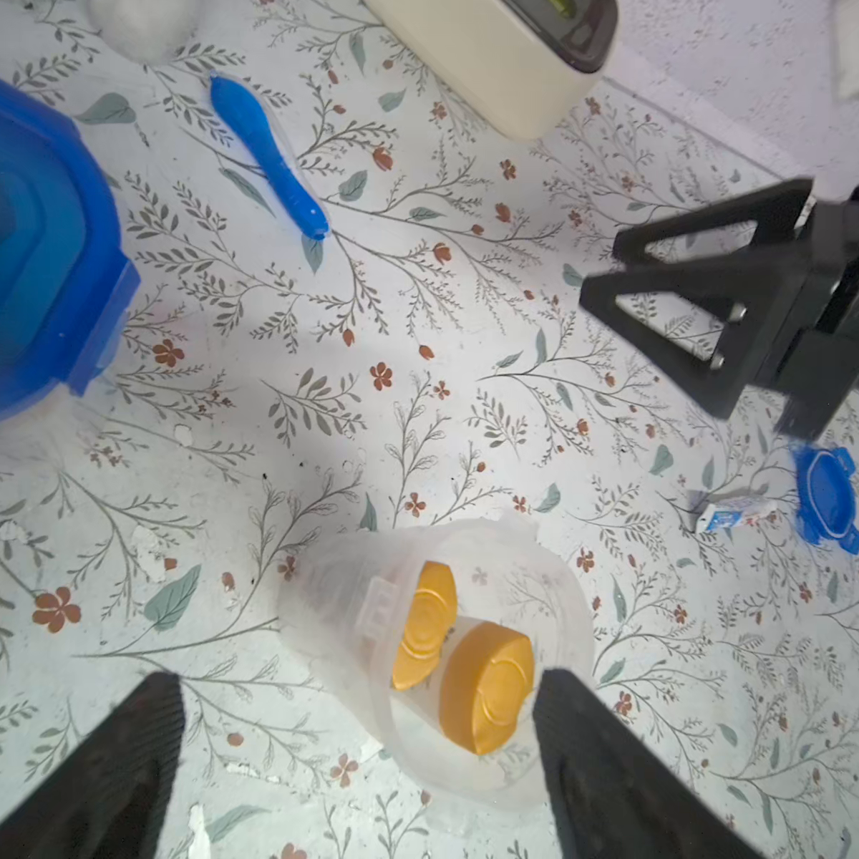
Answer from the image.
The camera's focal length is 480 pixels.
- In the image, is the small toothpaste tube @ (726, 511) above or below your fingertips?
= above
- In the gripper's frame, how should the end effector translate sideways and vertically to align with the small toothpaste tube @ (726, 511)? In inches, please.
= 11.2 to the right, 5.6 down
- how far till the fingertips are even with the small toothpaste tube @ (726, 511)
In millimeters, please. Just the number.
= 251
